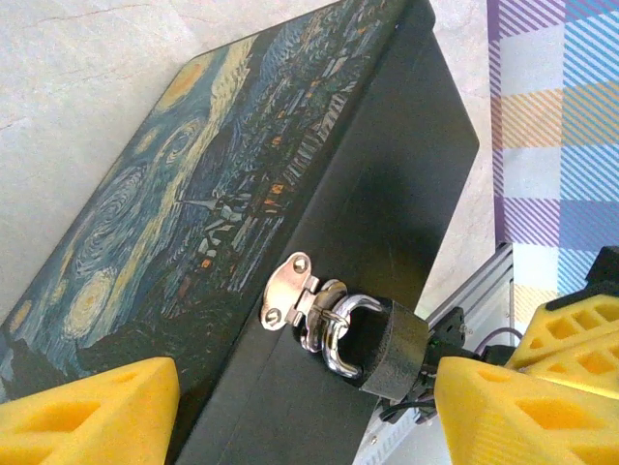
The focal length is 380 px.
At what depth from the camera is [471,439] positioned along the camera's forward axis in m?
0.076

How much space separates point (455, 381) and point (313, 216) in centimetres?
5.5

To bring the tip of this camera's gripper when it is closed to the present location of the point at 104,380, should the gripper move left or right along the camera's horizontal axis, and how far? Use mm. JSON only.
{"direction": "left", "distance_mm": 42}

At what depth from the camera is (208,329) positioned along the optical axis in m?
0.103

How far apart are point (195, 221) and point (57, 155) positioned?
0.438ft

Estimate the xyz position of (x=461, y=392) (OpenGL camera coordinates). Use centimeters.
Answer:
(3.3, -3.4, -8.0)

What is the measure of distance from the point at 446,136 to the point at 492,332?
668 millimetres

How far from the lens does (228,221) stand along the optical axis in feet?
0.410

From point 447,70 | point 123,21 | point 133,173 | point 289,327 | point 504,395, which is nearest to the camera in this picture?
point 504,395

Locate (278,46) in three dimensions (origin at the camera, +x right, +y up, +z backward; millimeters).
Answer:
(-12, 88, -177)

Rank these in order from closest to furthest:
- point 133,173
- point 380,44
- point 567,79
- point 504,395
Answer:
point 504,395 < point 380,44 < point 133,173 < point 567,79

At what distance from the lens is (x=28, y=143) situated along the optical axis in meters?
0.205

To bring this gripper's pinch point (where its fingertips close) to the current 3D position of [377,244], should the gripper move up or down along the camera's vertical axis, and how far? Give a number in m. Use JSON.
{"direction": "up", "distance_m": 0.031}

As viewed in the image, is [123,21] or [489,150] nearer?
[123,21]

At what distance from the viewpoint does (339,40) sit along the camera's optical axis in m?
0.145

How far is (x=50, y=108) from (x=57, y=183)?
0.041 m

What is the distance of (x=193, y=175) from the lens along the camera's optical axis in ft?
0.517

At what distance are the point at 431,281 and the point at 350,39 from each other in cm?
43.7

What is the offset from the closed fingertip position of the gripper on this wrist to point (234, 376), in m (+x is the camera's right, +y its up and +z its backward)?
(-0.018, -0.001, -0.003)

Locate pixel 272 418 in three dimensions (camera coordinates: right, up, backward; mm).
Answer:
(-9, -51, -105)

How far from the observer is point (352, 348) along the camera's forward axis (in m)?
0.128

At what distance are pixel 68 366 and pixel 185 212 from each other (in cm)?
7.2

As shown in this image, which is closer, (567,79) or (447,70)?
(447,70)

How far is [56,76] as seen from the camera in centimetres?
21.0

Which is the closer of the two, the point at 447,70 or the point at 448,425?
the point at 448,425

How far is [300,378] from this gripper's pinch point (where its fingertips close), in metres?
0.020

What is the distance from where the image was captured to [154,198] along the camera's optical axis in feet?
0.562
